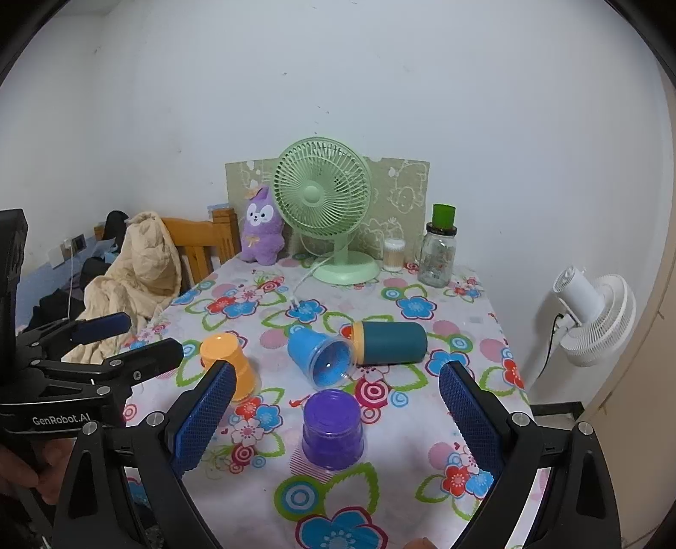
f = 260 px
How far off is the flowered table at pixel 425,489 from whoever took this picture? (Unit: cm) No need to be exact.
The camera is 19 centimetres from the flowered table at pixel 425,489.
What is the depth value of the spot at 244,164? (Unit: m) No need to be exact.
About 0.71 metres.
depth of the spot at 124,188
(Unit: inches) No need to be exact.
Around 33 inches.
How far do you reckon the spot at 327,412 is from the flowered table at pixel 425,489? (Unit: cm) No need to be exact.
I'd say 14 centimetres.
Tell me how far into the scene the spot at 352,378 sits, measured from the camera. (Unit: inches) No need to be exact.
The spot at 352,378 sits about 14 inches away.
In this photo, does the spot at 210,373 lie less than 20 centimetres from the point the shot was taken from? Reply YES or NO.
YES.
